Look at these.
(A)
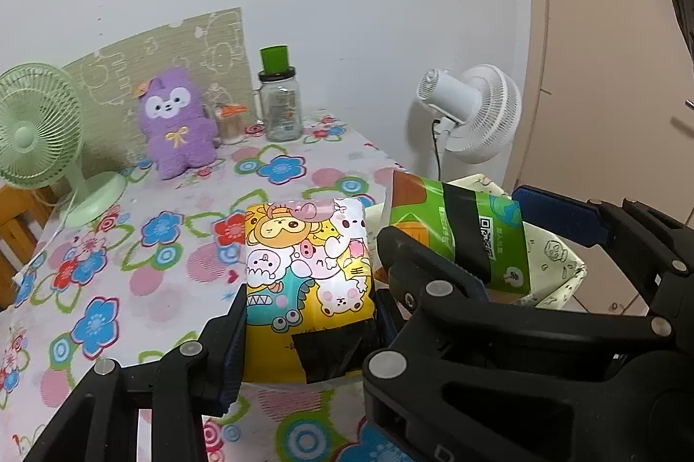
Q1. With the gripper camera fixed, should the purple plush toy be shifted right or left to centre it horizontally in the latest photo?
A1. Right.

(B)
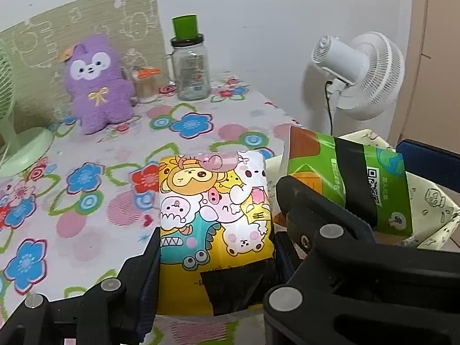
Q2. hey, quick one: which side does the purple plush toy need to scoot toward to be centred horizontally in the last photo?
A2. Right.

